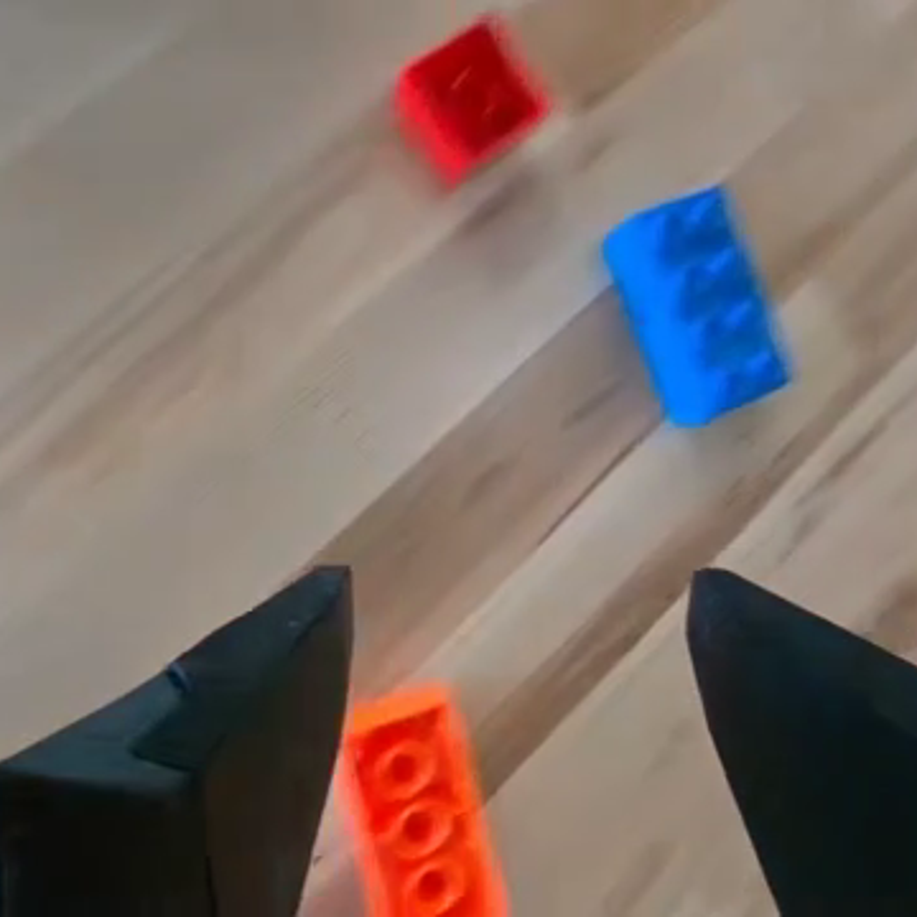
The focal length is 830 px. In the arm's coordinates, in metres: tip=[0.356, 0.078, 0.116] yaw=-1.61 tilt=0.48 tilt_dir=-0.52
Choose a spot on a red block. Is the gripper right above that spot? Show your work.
Red block: pixel (469, 100)
Spot straight below the gripper: (393, 566)
Error right in the image ≈ 0.018 m
Error up in the image ≈ 0.129 m
Image right, in the arm's axes = (cos(yaw), sin(yaw)) = (cos(-1.61), sin(-1.61)) = (-0.039, -0.999)
Image up, in the arm's axes = (-sin(yaw), cos(yaw)) = (0.999, -0.039)
Move = error right × image right + error up × image up = 0.018 × (-0.039, -0.999) + 0.129 × (0.999, -0.039) = (0.128, -0.023) m
New position = tip + move = (0.356, 0.078) + (0.128, -0.023) = (0.484, 0.055) m
Length of the move = √(0.128² + (-0.023)²) = 0.130 m
Lined up (within 0.02 m)? 0.130 ≥ 0.02, so no
